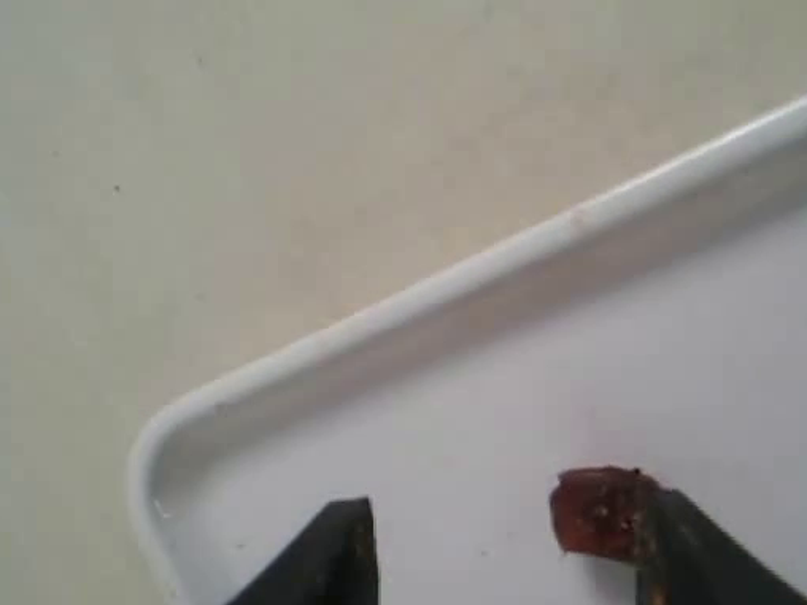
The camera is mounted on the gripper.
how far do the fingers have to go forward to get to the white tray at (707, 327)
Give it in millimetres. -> 57
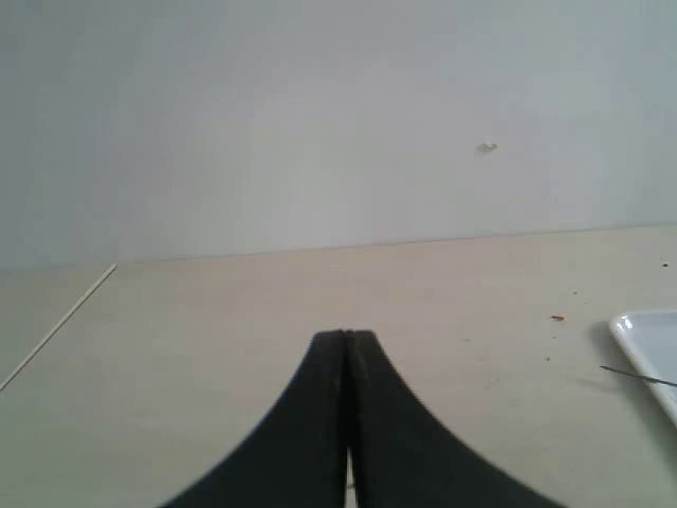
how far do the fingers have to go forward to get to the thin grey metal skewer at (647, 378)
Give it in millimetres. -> 246
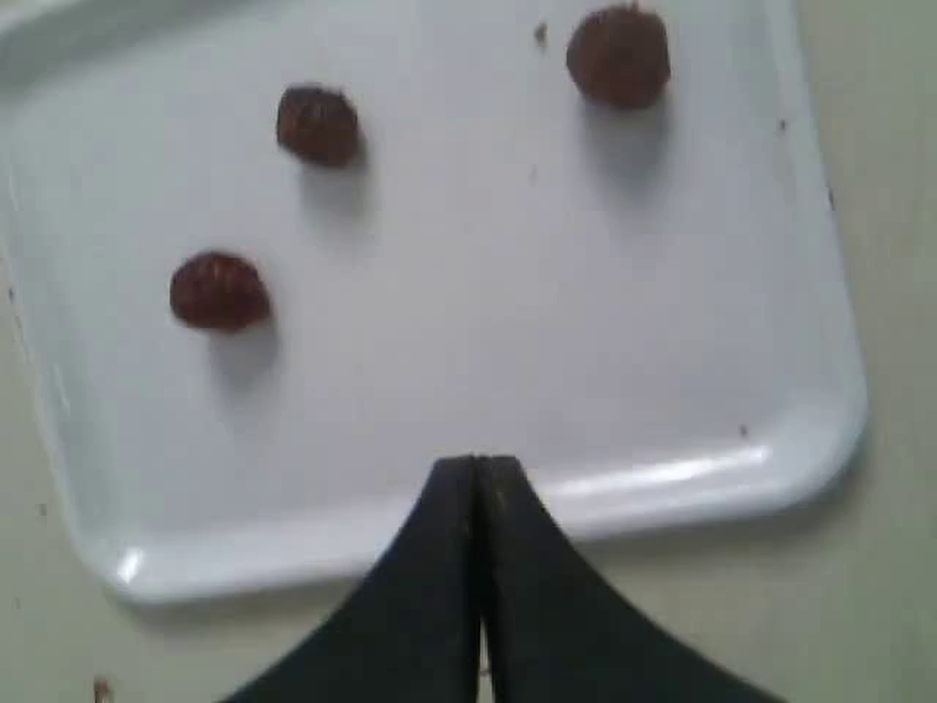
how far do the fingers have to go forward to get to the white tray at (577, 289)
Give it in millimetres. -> 109
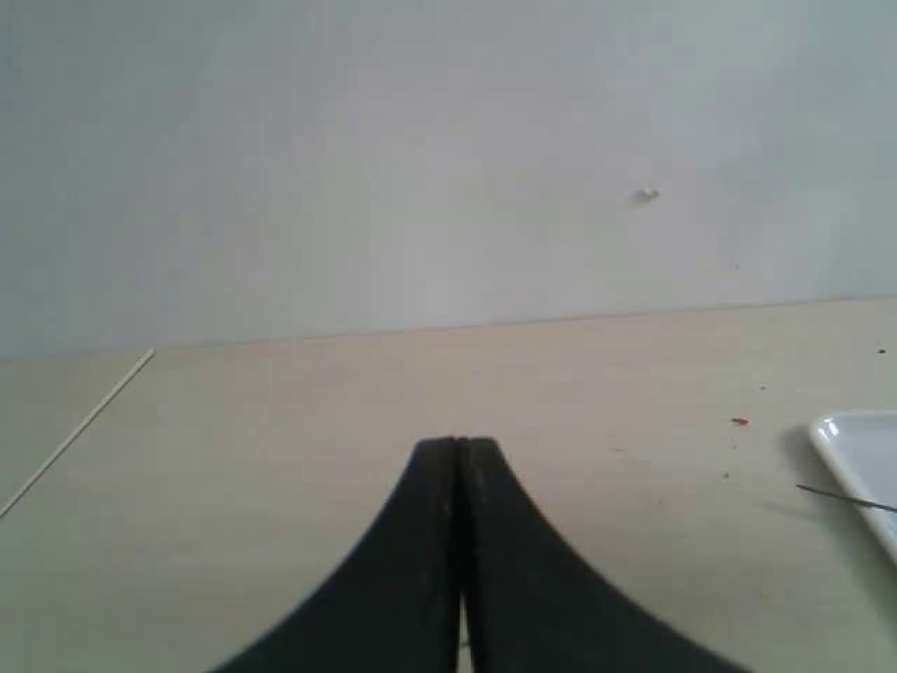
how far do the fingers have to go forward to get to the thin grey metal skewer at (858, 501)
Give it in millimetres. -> 247
